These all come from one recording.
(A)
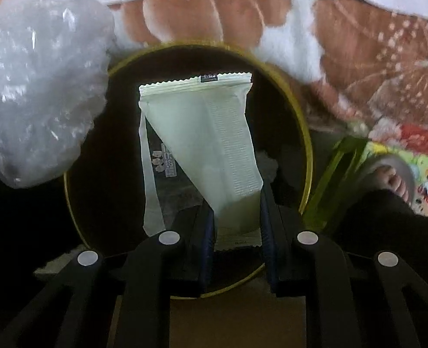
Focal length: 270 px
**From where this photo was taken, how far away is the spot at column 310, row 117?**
It's roughly 30cm from the lens.

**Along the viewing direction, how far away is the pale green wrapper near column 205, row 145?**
Approximately 11cm.

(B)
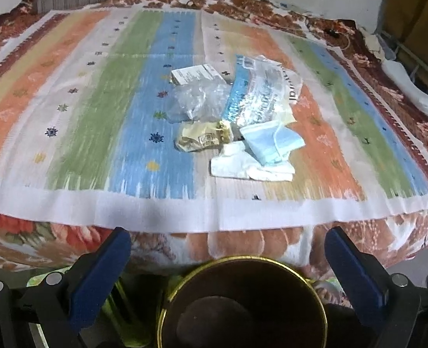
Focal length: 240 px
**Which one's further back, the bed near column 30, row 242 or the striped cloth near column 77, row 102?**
The striped cloth, it's more distant.

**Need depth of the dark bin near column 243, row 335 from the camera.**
Close to 45cm.

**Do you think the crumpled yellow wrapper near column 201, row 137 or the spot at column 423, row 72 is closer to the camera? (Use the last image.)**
Looks like the crumpled yellow wrapper near column 201, row 137.

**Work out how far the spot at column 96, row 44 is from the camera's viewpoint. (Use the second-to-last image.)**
Around 10cm.

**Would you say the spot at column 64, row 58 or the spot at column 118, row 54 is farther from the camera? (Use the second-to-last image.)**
The spot at column 118, row 54, I'd say.

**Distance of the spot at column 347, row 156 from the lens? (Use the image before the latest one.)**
Looks like 52cm.

